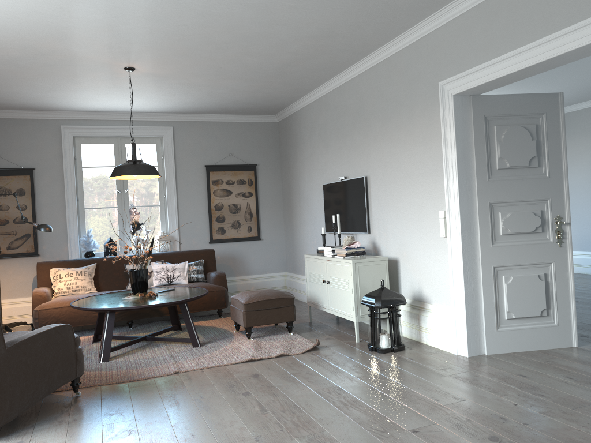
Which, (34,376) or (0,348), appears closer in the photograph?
(0,348)

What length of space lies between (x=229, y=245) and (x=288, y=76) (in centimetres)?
286

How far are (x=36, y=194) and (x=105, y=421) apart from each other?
4396 mm

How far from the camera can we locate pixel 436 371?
3726mm

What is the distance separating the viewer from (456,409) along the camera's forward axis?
299cm

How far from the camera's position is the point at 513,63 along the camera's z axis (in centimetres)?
342

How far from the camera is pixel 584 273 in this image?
8267 mm

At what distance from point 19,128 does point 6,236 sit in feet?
4.52

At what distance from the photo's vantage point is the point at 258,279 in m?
7.65

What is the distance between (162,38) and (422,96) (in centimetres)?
226

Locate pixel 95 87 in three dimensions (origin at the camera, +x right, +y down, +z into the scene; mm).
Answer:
(-2205, -1443, 5642)

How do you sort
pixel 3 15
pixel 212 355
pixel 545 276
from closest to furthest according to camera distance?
pixel 3 15 → pixel 545 276 → pixel 212 355

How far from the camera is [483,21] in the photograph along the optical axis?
369 cm

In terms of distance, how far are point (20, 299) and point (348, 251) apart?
436 cm

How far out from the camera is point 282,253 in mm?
7819

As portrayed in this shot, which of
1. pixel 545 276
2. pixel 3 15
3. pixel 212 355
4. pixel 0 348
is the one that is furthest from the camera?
pixel 212 355

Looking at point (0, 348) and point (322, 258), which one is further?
point (322, 258)

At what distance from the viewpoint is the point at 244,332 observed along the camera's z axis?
17.5 ft

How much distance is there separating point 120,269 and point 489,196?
444 centimetres

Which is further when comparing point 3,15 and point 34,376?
point 3,15

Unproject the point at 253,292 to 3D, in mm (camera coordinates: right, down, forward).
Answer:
(-433, 756, 5225)

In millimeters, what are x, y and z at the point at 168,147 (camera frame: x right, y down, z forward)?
(-1786, -999, 7215)

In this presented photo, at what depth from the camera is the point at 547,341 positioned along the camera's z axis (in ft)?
13.5
